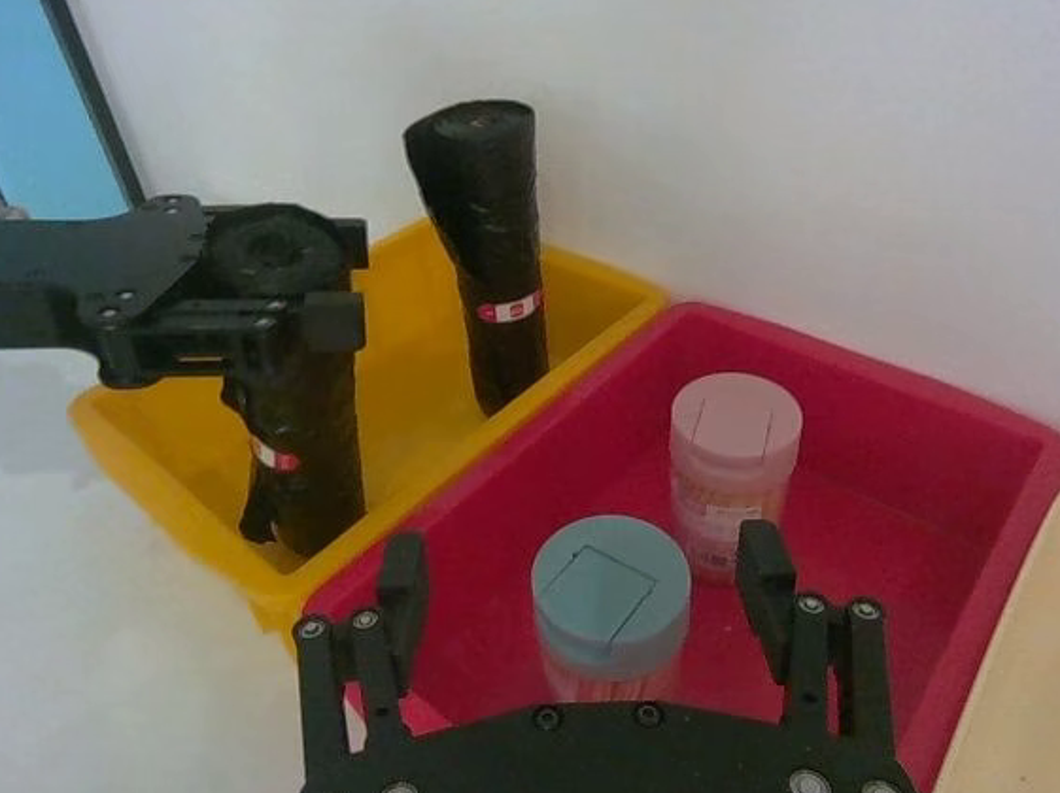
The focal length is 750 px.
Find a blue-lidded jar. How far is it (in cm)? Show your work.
Location: (596, 603)
Edges: (536, 609), (691, 601)
Size in pixels = √((691 − 536)² + (609 − 601)²) = 155 px
True size ≈ 4.5 cm
Depth = focal length × true size / size in pixels = 750 × 4.5 / 155 = 21.8 cm
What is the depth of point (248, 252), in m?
0.237
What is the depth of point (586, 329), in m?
0.408
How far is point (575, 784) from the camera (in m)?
0.102
